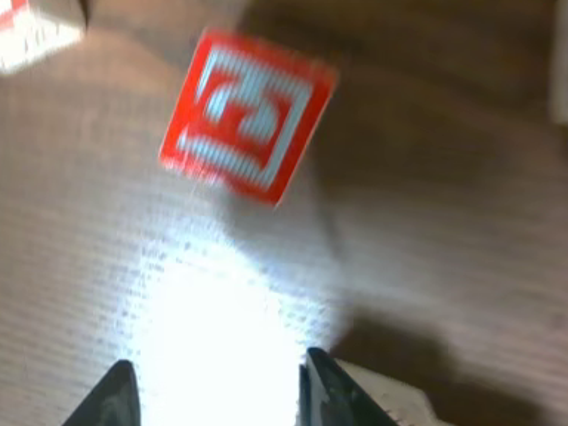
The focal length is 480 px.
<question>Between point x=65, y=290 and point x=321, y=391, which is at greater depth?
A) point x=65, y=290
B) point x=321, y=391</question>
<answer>A</answer>
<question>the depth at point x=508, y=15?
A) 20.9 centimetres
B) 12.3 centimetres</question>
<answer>B</answer>
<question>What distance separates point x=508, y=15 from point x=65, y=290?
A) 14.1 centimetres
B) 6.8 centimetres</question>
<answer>A</answer>
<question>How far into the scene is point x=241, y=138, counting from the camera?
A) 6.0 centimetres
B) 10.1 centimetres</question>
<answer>B</answer>
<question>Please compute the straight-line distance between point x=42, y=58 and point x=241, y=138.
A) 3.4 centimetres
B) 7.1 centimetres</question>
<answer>B</answer>
